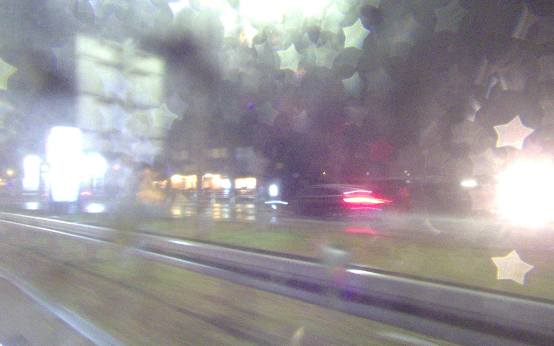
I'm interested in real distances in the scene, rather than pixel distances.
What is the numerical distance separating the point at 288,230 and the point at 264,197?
2464 cm

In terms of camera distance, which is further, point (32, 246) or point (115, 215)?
point (115, 215)

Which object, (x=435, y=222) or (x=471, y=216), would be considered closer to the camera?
(x=435, y=222)

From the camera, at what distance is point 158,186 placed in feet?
100

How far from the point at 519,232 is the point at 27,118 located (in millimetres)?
40878

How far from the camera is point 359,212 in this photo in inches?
512

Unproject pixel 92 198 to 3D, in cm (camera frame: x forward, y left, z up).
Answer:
(2631, 1404, -192)

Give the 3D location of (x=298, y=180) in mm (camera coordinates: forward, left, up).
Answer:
(43248, -2759, -881)

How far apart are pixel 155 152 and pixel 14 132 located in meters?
32.2

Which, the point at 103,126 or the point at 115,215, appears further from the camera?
the point at 115,215

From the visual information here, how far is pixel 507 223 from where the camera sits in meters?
12.0

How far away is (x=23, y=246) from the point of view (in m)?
7.61

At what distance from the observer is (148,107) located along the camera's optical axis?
10.8m

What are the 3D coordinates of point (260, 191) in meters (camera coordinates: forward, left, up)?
(33.83, 1.63, -1.76)

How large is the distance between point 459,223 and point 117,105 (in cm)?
1151

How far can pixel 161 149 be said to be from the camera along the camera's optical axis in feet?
36.0

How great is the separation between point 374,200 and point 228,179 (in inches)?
1083

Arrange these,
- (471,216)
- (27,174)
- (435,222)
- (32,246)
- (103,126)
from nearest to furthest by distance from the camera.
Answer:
(32,246) → (103,126) → (435,222) → (471,216) → (27,174)

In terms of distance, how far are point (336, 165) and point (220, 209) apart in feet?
52.7

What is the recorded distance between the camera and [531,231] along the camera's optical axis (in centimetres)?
1006

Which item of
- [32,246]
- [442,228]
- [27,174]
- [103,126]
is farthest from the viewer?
[27,174]

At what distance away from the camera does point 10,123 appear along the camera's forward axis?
33821mm

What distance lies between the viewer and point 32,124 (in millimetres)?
34187
